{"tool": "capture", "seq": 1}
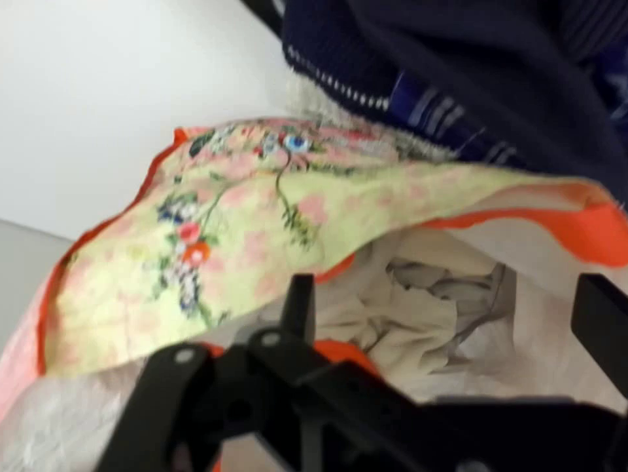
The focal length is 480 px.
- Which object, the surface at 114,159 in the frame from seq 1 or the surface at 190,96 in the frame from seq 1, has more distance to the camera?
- the surface at 114,159 in the frame from seq 1
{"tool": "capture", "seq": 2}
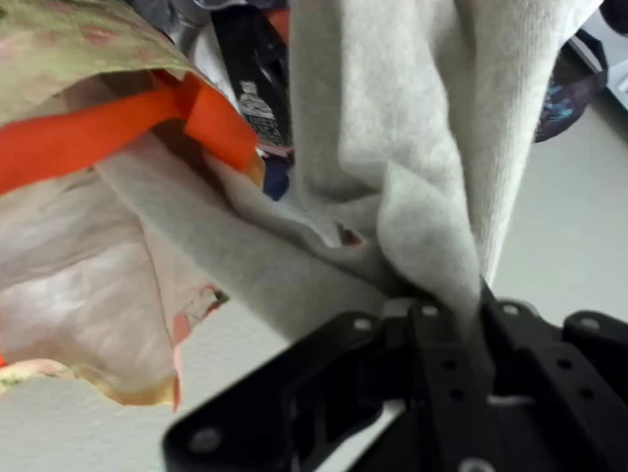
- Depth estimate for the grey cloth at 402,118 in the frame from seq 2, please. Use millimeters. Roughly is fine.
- around 157 mm
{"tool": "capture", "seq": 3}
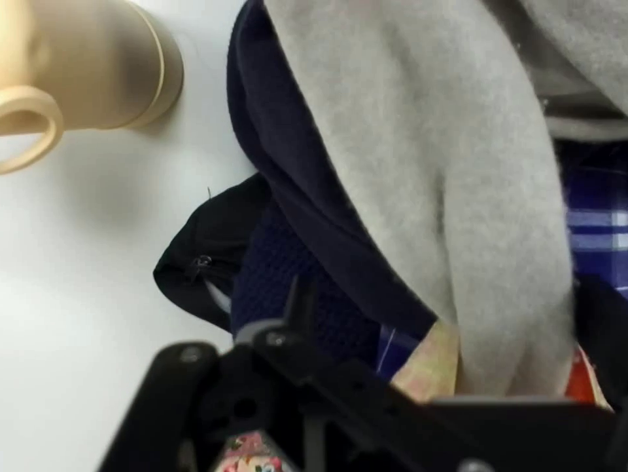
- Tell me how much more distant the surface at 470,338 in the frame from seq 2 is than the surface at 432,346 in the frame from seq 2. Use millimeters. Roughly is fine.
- around 34 mm
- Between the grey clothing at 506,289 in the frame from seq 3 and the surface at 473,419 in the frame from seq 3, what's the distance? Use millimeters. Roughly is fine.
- around 63 mm
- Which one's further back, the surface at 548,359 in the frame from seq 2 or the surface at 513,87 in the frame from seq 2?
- the surface at 513,87 in the frame from seq 2
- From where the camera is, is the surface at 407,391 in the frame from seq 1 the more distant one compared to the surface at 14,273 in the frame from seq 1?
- no
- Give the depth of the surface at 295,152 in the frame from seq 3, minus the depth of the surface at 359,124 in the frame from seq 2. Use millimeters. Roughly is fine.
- 84 mm
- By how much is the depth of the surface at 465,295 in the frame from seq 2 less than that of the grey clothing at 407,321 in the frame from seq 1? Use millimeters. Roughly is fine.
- 447 mm
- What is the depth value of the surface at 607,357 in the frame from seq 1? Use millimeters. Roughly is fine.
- around 132 mm
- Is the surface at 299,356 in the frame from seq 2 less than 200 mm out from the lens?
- yes
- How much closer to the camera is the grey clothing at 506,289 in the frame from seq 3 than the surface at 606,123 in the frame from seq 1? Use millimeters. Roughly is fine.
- 171 mm
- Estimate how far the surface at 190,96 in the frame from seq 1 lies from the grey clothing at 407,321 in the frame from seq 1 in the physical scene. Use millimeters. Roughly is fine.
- around 373 mm
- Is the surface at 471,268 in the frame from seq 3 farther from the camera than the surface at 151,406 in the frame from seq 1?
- yes
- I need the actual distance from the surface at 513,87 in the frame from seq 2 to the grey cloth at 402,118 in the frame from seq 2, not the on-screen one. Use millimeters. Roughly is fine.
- around 39 mm
